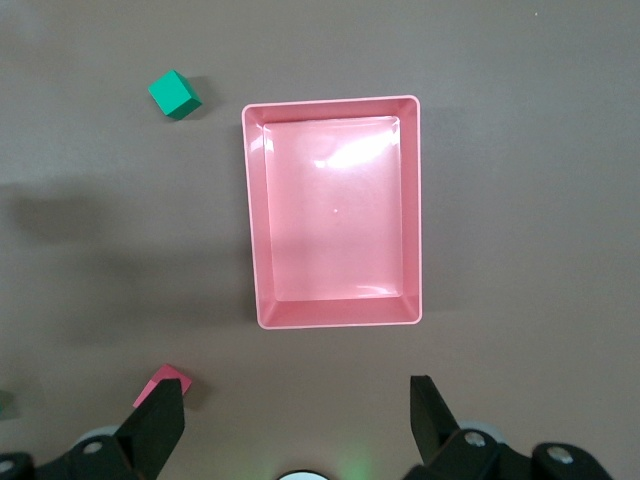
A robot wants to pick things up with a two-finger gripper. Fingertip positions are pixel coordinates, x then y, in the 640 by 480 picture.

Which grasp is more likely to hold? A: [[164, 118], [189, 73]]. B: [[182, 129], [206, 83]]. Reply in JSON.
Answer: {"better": "A", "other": "slips"}

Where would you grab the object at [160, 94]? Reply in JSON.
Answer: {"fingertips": [[157, 110], [198, 81]]}

